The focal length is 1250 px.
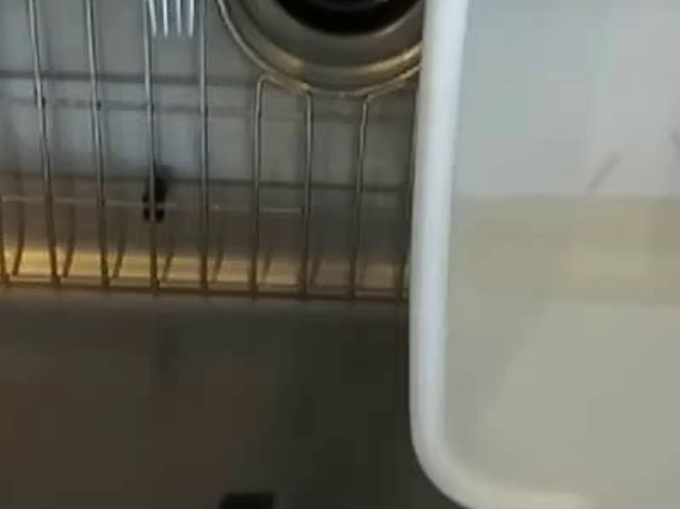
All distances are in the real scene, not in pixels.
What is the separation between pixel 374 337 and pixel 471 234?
8.3 centimetres

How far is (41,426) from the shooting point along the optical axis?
24.14 inches

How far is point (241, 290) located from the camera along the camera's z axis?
0.708m

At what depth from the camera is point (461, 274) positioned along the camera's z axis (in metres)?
0.650

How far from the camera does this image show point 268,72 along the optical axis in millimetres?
649

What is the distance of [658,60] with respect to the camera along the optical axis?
0.623m

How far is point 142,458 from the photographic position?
1.956 ft

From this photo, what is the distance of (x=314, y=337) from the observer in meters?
0.687

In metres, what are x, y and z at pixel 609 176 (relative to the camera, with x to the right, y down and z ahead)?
(0.139, -0.040, 0.651)

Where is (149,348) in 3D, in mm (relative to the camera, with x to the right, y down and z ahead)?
(-102, 51, 671)

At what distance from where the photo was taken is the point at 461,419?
542 millimetres

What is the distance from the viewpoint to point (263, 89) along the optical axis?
65.6 centimetres

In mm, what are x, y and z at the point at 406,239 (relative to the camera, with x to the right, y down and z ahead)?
(37, -8, 703)

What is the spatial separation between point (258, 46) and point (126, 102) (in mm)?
74
